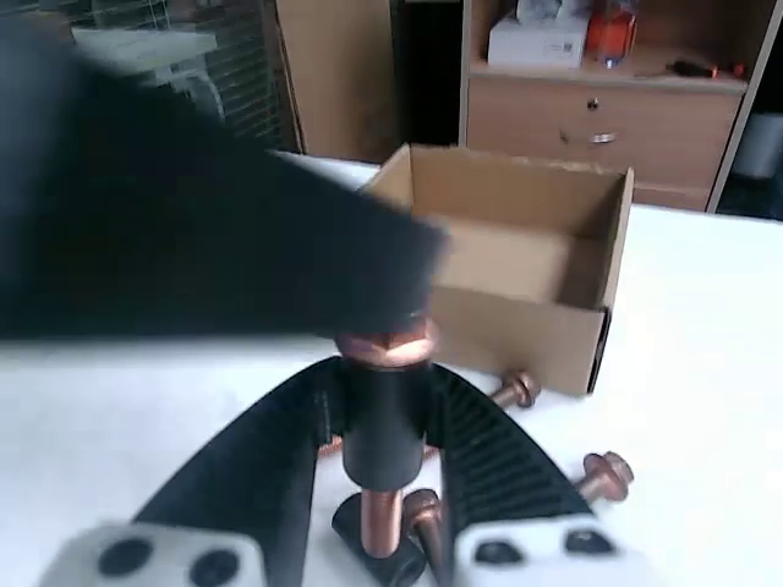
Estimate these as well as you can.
<question>To make the centring error on the box seen at (526, 284) worse, should the camera be rotated left or right?</question>
<answer>left</answer>
<question>To drag the copper bolt seen at (607, 477) away from the centre of the photo, which way should it be pulled, right or left?</question>
<answer>right</answer>
<question>In a left-to-right scan of the image, is the copper bolt seen at (607, 477) met after or before the midpoint?</question>
<answer>after</answer>
